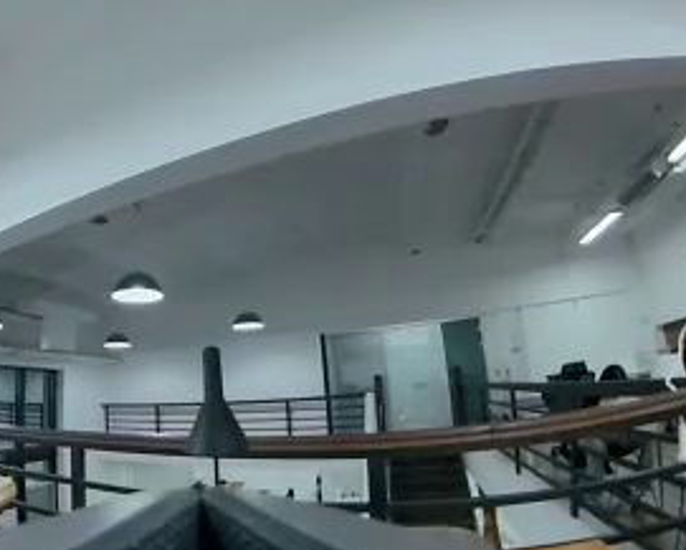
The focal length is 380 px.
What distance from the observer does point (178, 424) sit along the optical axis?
20.932 ft

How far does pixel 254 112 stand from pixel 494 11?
1.109 m

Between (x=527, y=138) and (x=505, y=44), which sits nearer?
(x=505, y=44)

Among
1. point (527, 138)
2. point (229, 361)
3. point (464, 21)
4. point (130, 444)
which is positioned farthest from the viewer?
point (229, 361)

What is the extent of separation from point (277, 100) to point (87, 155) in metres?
1.046

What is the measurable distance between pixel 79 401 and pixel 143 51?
735.2 centimetres

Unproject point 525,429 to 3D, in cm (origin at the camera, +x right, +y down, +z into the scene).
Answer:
(57.9, 45.1, 114.9)

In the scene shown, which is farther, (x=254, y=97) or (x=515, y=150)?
(x=515, y=150)

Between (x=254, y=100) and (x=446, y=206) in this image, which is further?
(x=446, y=206)

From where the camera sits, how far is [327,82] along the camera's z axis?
1494 millimetres

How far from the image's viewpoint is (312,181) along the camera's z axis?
4.536 metres

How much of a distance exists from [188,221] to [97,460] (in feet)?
16.464

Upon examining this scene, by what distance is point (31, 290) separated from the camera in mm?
4822

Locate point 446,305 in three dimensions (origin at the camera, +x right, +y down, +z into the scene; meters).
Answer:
(1.821, 0.514, 6.959)

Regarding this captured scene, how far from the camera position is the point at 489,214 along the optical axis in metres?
5.848

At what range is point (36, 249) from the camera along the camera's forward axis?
4296mm

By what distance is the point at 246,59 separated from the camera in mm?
1599

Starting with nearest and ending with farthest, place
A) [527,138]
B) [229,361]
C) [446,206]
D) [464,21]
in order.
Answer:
[464,21] < [527,138] < [446,206] < [229,361]

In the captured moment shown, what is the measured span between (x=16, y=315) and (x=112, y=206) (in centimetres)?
448.9

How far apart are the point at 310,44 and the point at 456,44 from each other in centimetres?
60.5

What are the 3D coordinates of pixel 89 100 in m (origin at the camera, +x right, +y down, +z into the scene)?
(-1.352, -1.047, 1.730)

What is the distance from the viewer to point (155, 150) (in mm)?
1539

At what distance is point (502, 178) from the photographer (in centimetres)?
506.7
